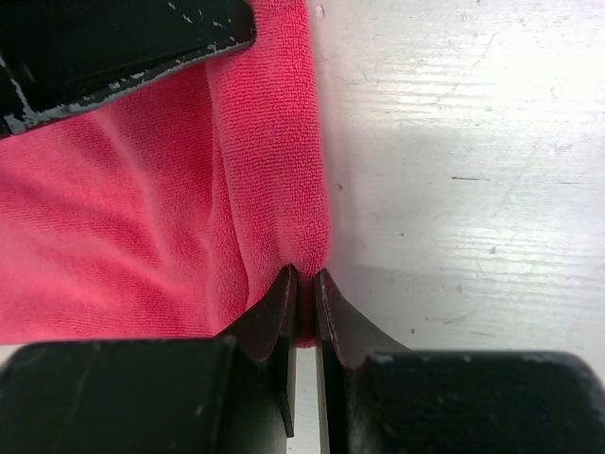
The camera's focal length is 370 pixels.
**Question:** Estimate depth: the spot at pixel (216, 183).
**Answer:** About 14.8 cm

**Question:** how much behind the spot at pixel (547, 46) is the spot at pixel (375, 321)
**Answer:** About 3.7 cm

**Question:** Say the depth of the spot at pixel (129, 152).
**Answer:** About 15.1 cm

